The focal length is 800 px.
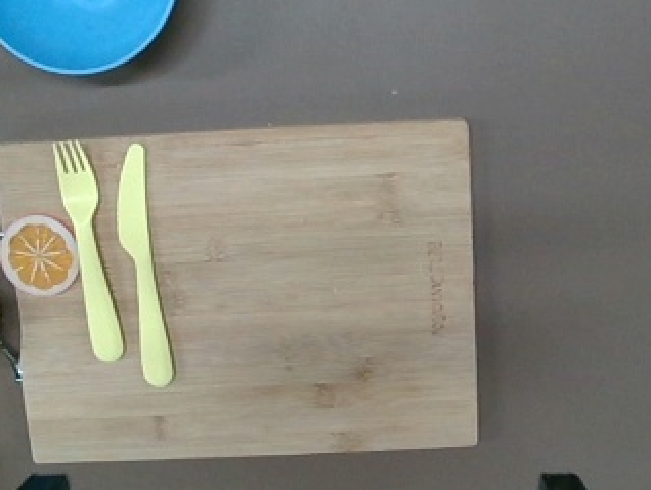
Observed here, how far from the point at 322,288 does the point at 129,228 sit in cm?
14.1

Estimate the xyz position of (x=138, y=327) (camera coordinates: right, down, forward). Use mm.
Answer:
(-133, 57, 574)

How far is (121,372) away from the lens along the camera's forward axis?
0.585 m

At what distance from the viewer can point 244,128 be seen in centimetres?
55.6

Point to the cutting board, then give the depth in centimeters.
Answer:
[248,286], 56.6 centimeters

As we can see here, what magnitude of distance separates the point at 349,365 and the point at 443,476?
116mm

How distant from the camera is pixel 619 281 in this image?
56.5 cm

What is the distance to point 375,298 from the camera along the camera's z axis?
0.563m

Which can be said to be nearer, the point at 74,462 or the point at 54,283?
the point at 54,283

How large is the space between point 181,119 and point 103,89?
58 millimetres

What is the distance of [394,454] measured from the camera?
23.68 inches

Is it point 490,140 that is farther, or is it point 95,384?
point 95,384

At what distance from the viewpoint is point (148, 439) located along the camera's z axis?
0.596 meters

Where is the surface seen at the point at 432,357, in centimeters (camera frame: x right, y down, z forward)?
(7.7, 8.0, 57.1)

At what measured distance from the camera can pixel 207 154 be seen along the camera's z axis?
549mm

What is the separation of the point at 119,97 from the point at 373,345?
25.0 cm

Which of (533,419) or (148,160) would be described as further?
(533,419)

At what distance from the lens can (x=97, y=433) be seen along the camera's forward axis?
597 millimetres
